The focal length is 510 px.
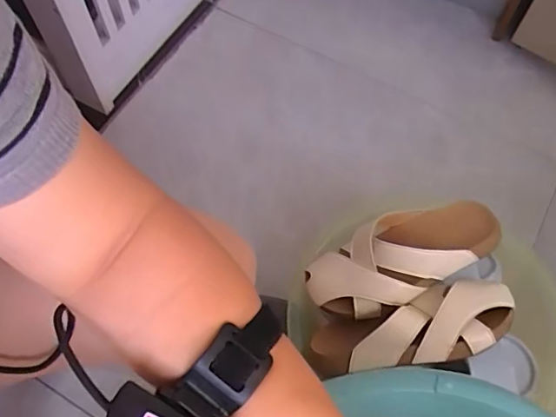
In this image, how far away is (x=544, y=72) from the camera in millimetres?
1038

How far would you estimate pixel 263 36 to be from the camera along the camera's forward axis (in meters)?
1.131

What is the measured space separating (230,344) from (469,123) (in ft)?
2.882

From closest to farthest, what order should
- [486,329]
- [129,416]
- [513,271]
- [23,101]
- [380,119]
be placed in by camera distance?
1. [23,101]
2. [129,416]
3. [486,329]
4. [513,271]
5. [380,119]

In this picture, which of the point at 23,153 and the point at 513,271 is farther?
the point at 513,271

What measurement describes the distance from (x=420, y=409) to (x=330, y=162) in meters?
0.649

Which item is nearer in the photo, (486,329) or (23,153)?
(23,153)

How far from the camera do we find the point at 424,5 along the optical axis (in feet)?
3.884

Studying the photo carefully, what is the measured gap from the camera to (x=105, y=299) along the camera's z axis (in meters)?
0.297

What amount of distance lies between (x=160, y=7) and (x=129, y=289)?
86.2 centimetres

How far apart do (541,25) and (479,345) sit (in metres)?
0.722

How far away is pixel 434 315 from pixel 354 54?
674 millimetres

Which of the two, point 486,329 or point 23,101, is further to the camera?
point 486,329

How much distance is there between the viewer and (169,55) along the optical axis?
1125 mm

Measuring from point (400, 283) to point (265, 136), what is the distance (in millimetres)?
530

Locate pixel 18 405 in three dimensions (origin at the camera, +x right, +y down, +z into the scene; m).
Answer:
(-0.390, 0.296, 0.769)

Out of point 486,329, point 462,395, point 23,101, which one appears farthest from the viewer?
point 486,329

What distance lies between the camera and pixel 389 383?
402 millimetres

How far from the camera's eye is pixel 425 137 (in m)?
1.036

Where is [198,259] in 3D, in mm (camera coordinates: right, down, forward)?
(-47, 30, 303)

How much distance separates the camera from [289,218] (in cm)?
97.9

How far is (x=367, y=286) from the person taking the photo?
25.26 inches

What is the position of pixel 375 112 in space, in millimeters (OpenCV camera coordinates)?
(207, -203, 1082)
